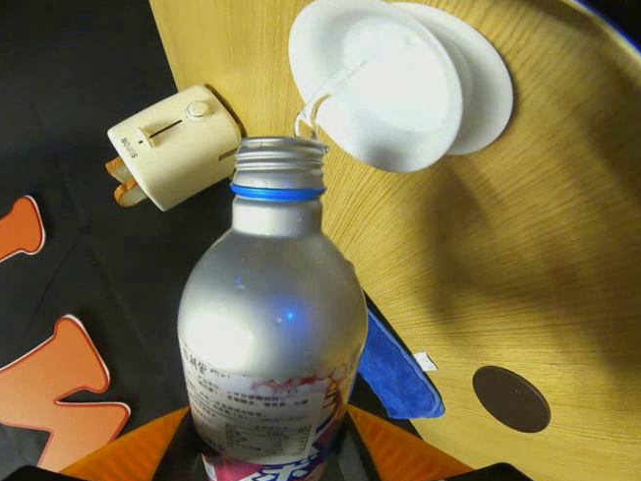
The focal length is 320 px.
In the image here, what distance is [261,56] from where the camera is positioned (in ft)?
0.803

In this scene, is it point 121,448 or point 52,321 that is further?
point 52,321

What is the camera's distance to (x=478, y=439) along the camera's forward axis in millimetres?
287

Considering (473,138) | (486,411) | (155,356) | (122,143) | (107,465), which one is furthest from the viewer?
(155,356)

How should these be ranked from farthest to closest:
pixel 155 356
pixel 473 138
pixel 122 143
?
pixel 155 356 > pixel 122 143 > pixel 473 138

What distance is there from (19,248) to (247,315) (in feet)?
1.905

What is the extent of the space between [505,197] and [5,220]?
689 mm

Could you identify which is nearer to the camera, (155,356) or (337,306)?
(337,306)

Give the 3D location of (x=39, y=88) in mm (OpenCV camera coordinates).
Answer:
(-544, -404, 379)

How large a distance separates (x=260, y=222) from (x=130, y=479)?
0.100m

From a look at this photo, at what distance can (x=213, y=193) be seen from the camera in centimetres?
52.1

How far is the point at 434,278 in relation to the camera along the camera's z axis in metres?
0.228

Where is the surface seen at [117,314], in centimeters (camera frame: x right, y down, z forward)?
(-31.6, 12.5, 40.5)

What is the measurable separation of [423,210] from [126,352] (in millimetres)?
456

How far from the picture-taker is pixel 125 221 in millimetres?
450

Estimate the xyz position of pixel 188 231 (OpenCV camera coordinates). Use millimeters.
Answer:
(-218, -21, 490)

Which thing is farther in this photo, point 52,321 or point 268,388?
point 52,321

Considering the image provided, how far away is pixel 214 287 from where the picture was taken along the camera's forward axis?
0.079 metres

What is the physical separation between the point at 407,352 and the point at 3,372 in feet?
2.118

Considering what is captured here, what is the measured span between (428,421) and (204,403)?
42.9 cm

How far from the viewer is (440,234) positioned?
0.645 ft

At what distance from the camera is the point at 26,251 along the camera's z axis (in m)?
0.369

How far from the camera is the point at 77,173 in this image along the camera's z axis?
16.58 inches
